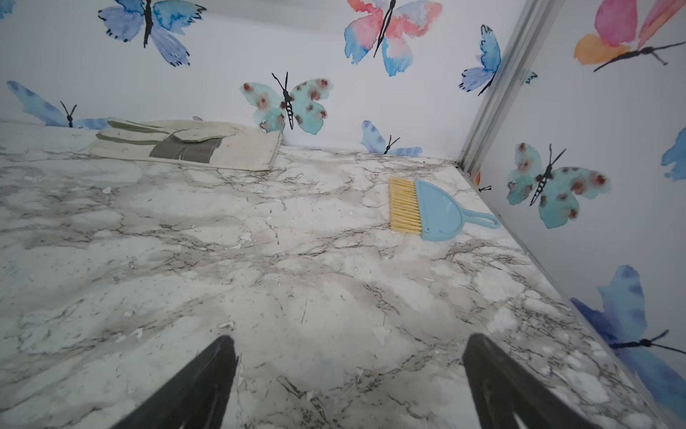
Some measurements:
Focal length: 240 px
The sideways and vertical offset from the gripper's axis to the glove near (193, 146) is 0.244 m to the left and 0.006 m up.
Relative to my fingers, the light blue brush near (437, 211) is on my right.
The camera sees the glove near (193, 146) at a depth of 0.382 m.
